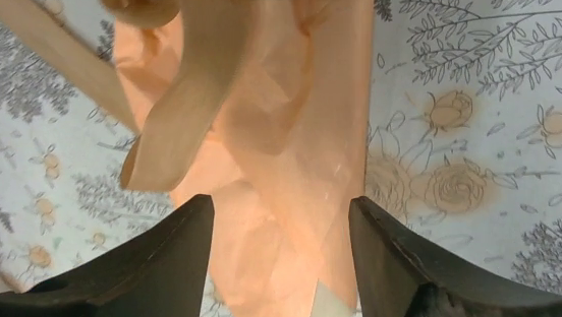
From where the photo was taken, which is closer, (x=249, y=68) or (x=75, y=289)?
(x=75, y=289)

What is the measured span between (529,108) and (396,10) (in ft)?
0.24

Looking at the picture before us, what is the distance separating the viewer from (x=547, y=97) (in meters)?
0.19

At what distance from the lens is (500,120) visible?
7.72 inches

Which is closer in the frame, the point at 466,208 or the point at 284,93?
the point at 284,93

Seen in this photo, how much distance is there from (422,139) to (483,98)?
0.107ft

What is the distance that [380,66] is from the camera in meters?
0.20

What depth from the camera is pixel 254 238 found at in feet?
0.76

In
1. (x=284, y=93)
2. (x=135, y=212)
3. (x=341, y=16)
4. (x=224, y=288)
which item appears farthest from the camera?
(x=135, y=212)

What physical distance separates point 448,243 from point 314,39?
0.421ft

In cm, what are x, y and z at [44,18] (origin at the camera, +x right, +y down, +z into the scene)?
(-12.9, -7.7, 23.8)

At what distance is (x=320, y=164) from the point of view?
19.9cm

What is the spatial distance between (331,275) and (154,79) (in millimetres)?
133

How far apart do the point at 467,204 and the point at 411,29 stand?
0.09 meters

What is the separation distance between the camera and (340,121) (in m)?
0.19

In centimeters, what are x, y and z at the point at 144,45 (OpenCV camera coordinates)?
(-6.1, -5.1, 19.6)

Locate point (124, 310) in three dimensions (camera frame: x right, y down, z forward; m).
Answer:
(-0.025, 0.024, 0.070)

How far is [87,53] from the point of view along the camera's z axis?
23.9 centimetres

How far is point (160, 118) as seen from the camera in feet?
0.56

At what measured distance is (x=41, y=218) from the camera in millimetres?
295

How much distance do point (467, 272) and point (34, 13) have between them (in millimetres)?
252

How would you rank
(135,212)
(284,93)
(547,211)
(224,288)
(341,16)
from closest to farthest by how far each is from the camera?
1. (341,16)
2. (284,93)
3. (547,211)
4. (224,288)
5. (135,212)

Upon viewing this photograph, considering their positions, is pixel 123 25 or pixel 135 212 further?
pixel 135 212
